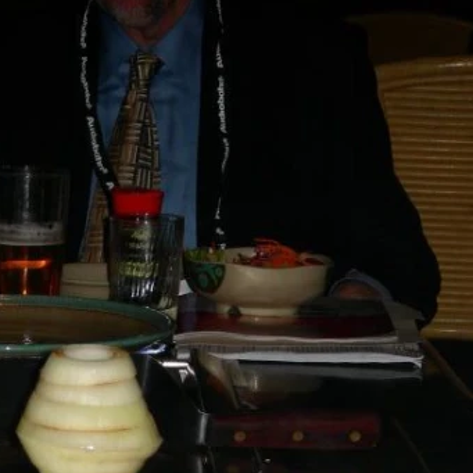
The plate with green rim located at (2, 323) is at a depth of 1.91 m.
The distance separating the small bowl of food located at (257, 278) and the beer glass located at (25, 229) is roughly 0.23 m.
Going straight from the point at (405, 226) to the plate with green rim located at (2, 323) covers 0.93 m.
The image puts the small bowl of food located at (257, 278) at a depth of 1.98 m.
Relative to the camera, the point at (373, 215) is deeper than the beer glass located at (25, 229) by 0.66 m.
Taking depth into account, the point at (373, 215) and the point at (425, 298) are 0.12 m apart.
